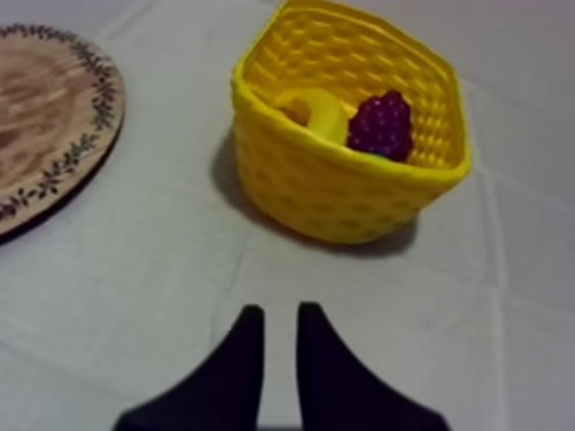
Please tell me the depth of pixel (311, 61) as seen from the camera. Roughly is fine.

I'd say 43 cm.

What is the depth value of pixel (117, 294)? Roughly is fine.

27 cm.

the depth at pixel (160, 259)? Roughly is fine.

Maybe 29 cm.

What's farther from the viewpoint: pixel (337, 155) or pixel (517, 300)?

Pixel (517, 300) is the more distant one.

